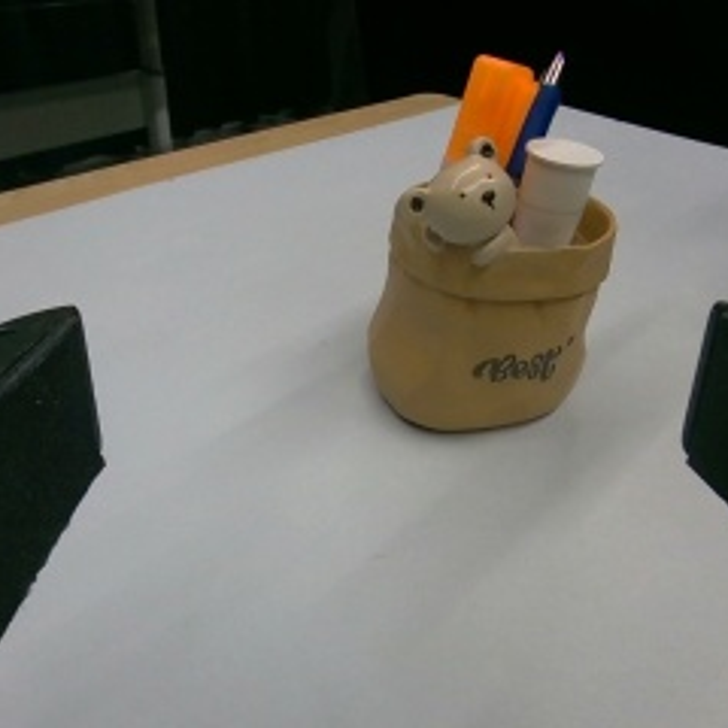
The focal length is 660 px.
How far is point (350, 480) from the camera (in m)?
0.234
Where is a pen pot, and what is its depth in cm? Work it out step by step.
Position in the image: (477, 326)
Endpoints: (372, 324), (590, 310)
Size in the image = sqrt((590 - 372)^2 + (324 - 310)^2) = 218 px
Real size: about 8.0 cm
Depth = focal length * real size / size in the image = 660 * 8.0 / 218 = 24.2 cm
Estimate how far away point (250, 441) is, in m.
0.249
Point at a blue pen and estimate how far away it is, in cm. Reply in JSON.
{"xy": [544, 101], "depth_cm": 24.2}
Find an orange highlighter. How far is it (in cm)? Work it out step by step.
Position in the image: (502, 89)
Endpoints: (462, 108), (520, 126)
Size in the image = sqrt((520 - 462)^2 + (126 - 108)^2) = 61 px
Real size: about 2.1 cm
Depth = focal length * real size / size in the image = 660 * 2.1 / 61 = 22.7 cm
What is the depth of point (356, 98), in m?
1.566
